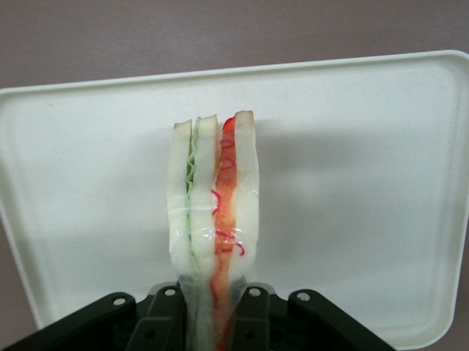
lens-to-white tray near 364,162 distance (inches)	9.1
